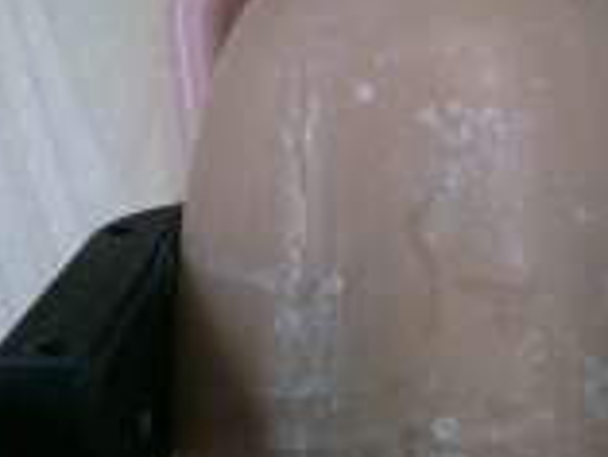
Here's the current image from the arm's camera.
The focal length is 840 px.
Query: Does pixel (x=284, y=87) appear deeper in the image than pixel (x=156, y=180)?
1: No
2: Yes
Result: 1
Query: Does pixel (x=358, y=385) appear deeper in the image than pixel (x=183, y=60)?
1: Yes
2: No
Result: 2
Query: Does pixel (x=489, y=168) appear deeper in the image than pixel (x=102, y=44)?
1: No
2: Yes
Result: 1
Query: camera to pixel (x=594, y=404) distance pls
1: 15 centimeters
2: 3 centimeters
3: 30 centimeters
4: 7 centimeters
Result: 4
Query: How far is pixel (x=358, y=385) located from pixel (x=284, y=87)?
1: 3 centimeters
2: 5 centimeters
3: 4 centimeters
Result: 1
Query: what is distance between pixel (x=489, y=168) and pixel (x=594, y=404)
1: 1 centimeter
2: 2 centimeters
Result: 2
